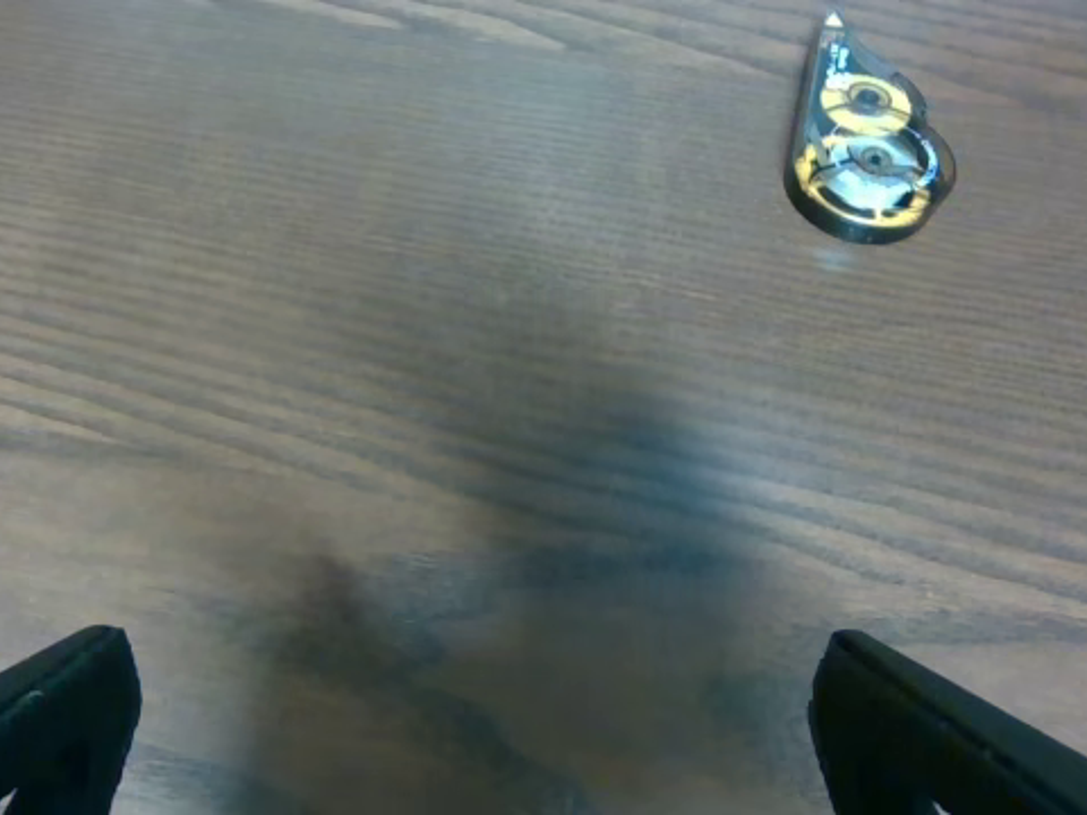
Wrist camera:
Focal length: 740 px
[request] In this image, is the tape roller at (868,161) narrower than 2 centimeters? Yes or no?
[reply] no
[request] Report the depth value at the tape roller at (868,161). Give it in centimetres.
[reply] 22.5
